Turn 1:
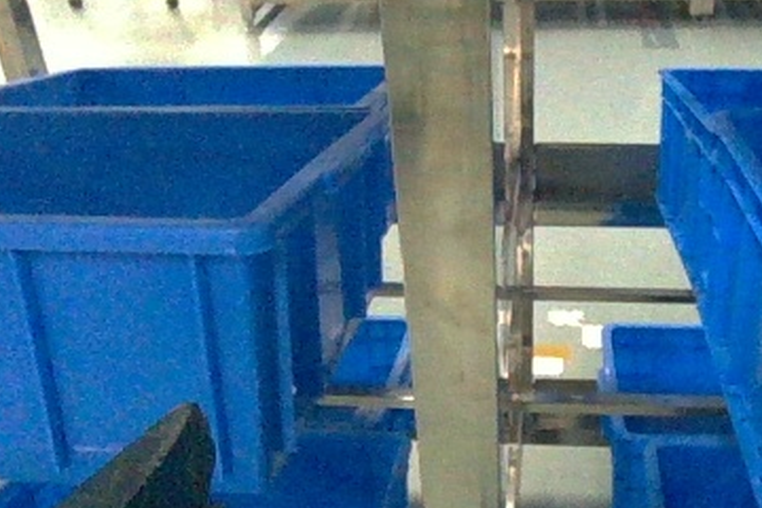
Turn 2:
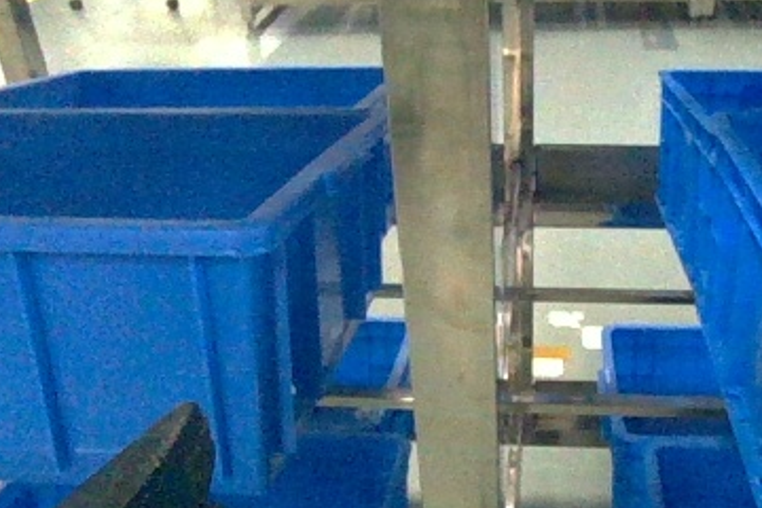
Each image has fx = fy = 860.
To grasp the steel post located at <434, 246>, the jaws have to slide left.
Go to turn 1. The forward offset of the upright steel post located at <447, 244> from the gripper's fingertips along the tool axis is 20.5 centimetres.
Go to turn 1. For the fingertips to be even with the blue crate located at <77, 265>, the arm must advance 30.9 centimetres.
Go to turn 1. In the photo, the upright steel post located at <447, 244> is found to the left of the gripper.
